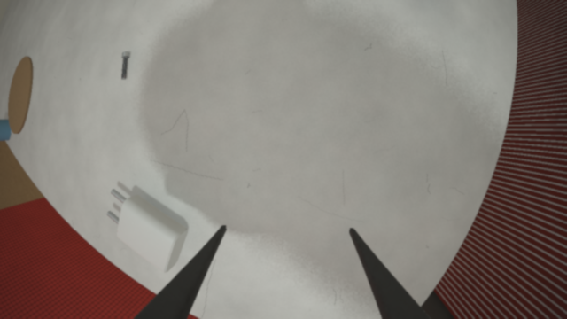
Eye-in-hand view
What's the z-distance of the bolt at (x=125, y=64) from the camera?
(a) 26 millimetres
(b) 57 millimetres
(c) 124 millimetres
c
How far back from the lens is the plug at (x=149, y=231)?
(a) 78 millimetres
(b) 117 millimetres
b
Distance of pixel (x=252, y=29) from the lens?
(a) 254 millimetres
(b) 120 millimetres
b
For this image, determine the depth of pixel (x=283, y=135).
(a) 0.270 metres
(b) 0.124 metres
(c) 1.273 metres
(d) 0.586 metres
b
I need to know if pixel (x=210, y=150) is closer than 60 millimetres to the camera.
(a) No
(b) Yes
a
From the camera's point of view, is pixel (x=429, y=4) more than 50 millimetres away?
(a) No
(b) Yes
b
